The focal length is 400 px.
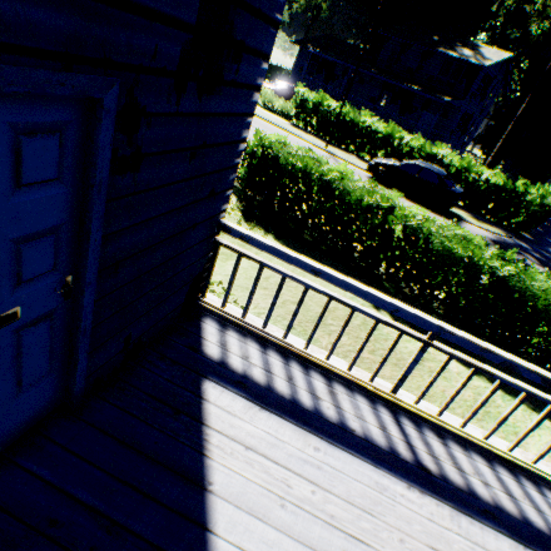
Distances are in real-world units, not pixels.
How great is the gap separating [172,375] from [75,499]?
1.33m

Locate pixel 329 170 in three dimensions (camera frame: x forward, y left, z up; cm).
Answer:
(995, -130, 244)

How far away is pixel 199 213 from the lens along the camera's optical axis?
11.9ft

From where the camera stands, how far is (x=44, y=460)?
2505 millimetres

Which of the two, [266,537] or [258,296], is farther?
[258,296]

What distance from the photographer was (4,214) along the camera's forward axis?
5.93 ft

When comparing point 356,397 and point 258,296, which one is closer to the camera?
point 356,397

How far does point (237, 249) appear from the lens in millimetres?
4206

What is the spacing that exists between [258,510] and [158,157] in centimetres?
249

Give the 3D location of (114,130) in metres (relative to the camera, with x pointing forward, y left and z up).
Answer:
(2.15, 0.83, 0.73)

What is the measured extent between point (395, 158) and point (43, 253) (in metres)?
25.7

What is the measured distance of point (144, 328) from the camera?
355 centimetres

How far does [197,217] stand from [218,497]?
90.1 inches

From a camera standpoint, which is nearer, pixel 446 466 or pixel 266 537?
pixel 266 537

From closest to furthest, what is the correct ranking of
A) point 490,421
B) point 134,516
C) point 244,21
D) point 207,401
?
point 134,516
point 244,21
point 207,401
point 490,421

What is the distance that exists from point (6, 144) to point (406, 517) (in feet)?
11.6

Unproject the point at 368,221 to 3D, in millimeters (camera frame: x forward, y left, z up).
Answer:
(9430, -2146, 1197)

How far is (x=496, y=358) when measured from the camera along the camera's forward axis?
3.72 metres

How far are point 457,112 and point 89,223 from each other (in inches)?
1775

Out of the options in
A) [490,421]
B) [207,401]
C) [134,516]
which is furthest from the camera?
[490,421]

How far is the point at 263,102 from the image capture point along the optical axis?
3060 cm

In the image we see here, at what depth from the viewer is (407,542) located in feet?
9.34

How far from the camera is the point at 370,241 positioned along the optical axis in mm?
9689
